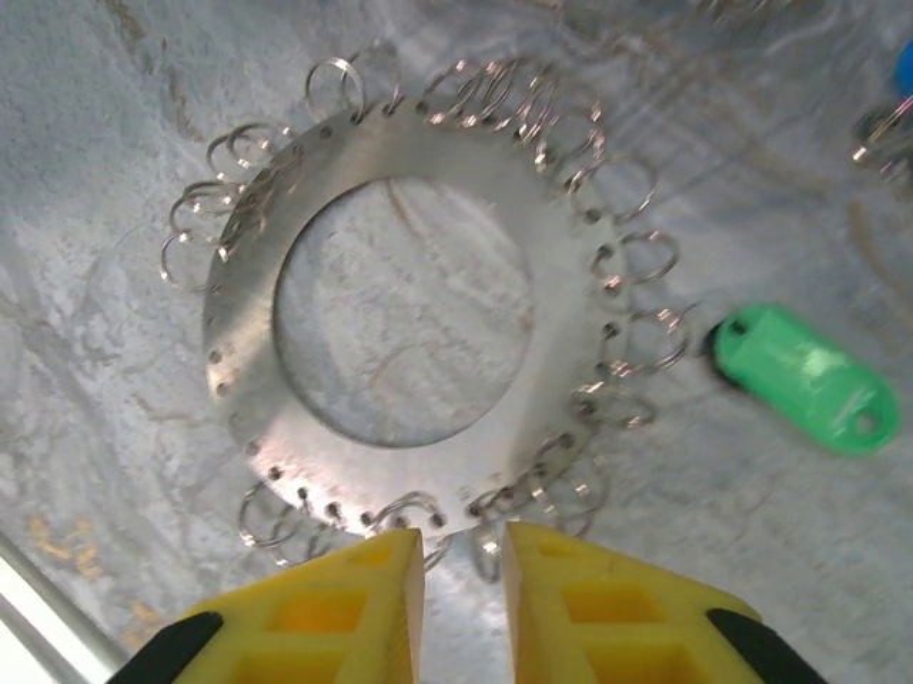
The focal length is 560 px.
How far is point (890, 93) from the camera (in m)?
0.15
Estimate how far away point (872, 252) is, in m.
0.15
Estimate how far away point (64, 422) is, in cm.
20.6
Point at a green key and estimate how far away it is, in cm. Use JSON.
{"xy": [801, 379], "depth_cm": 14.1}
